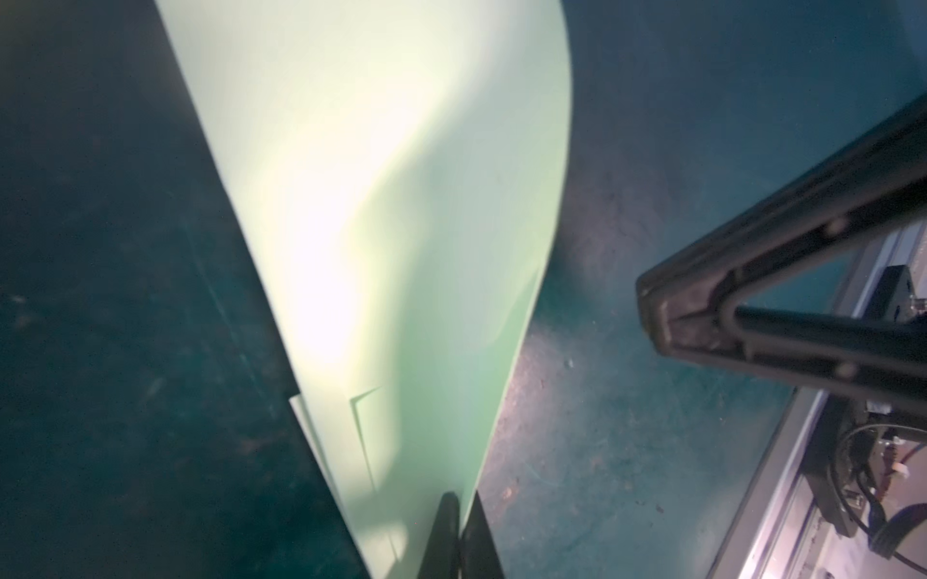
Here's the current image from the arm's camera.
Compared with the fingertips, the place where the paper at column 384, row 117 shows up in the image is higher.
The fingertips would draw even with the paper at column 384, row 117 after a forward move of 31 mm.
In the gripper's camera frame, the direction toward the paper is up.
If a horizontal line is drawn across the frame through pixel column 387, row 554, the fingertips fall above it.
